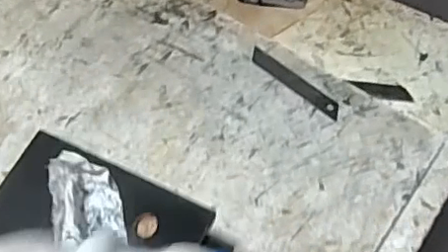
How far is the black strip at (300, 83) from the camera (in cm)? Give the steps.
Opposite edges: (252, 53), (338, 113)
Actual span ≈ 9.5 cm
Span in pixels = √((338 - 252)² + (113 - 53)²) = 105 px
Focal length ≈ 580 px
Distance = focal length × actual span / span in pixels = 580 × 9.5 / 105 = 52.5 cm
